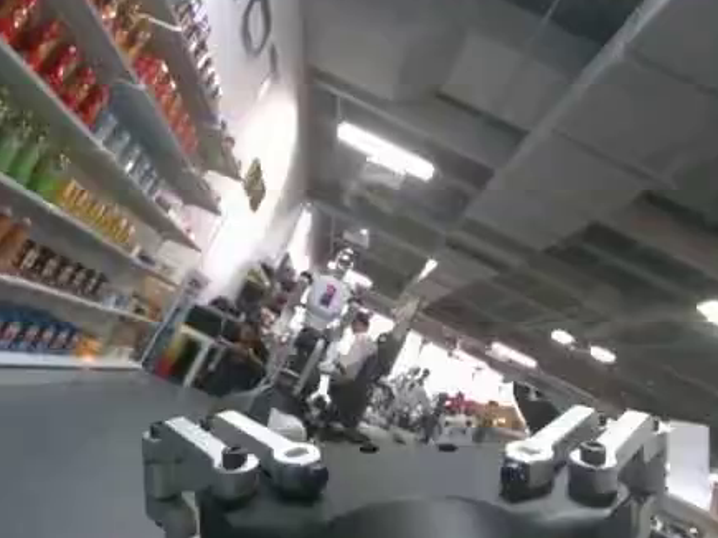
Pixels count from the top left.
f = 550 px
What is the range offset of the spot at pixel [12, 235] behind the spot at pixel [18, 10]? In meters, please. 0.53 meters
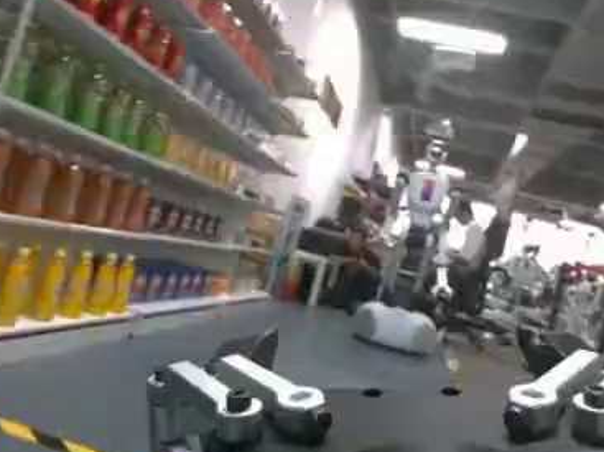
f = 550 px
What is the range offset of the spot at pixel [122, 194] behind the spot at pixel [35, 242]? In meters, please. 0.33 meters
